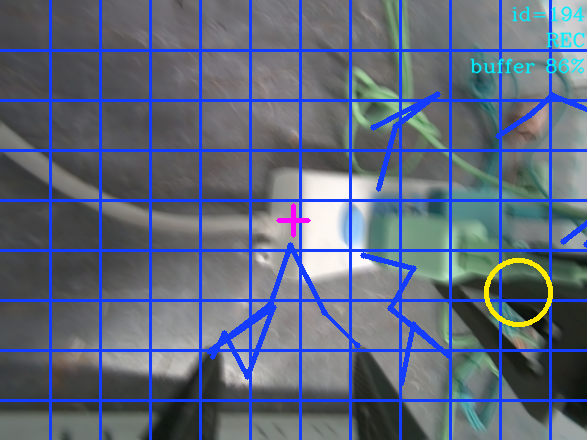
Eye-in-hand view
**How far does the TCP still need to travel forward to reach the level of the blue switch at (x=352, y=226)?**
The blue switch at (x=352, y=226): 69 mm.

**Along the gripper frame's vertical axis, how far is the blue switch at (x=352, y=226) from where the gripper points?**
Estimate: 10 mm up.

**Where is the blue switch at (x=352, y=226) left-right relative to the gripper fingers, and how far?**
38 mm to the right to line up with the blue switch at (x=352, y=226).

